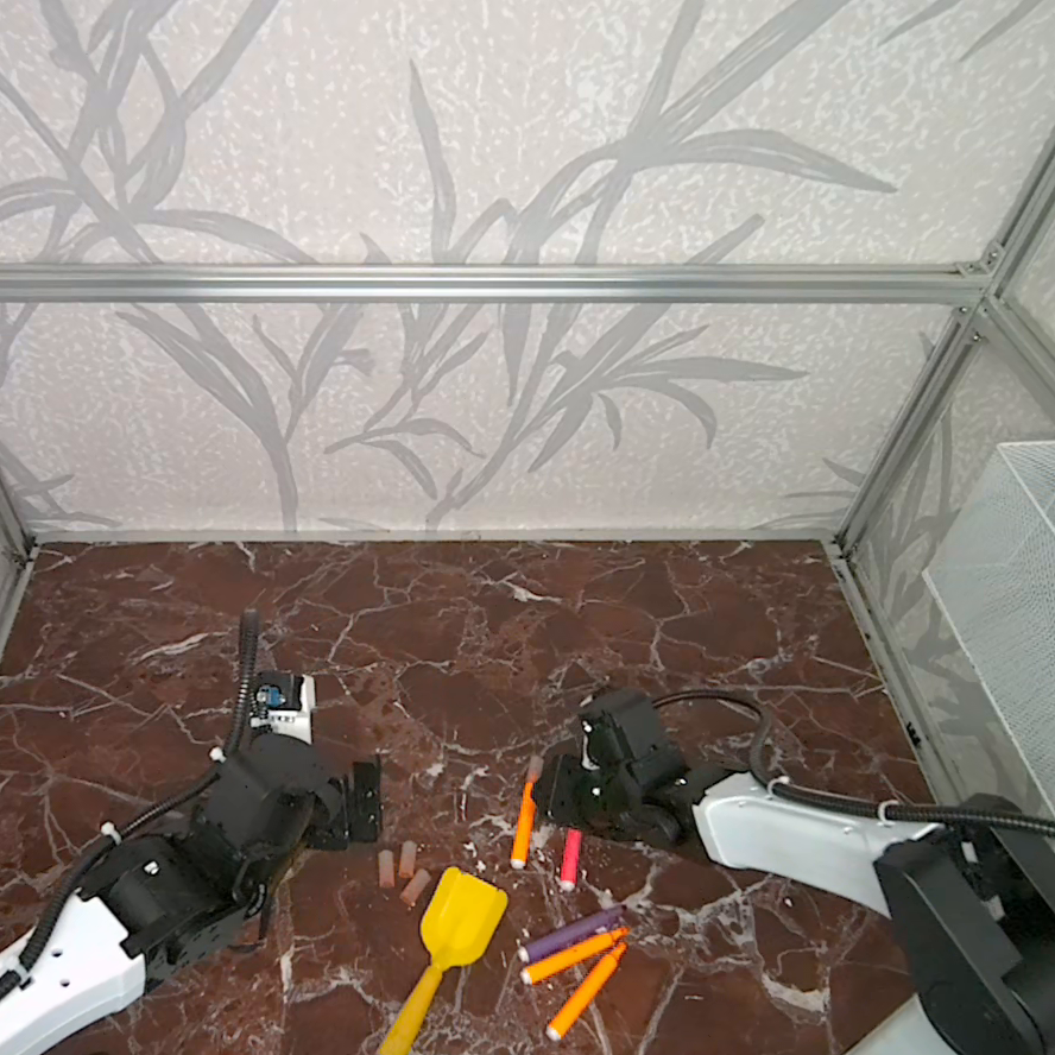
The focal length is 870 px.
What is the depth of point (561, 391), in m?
1.104
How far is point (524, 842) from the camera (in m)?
0.938
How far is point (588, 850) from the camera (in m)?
0.943
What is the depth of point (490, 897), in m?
0.888
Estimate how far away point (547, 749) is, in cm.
102.6
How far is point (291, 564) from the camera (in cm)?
121.6
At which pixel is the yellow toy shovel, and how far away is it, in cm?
(462, 920), 88.2 cm
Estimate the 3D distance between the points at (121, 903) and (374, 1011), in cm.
39.6
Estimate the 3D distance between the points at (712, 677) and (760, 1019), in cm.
40.4
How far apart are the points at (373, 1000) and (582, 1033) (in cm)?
20.0
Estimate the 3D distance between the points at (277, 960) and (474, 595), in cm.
53.0
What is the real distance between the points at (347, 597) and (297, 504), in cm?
16.3
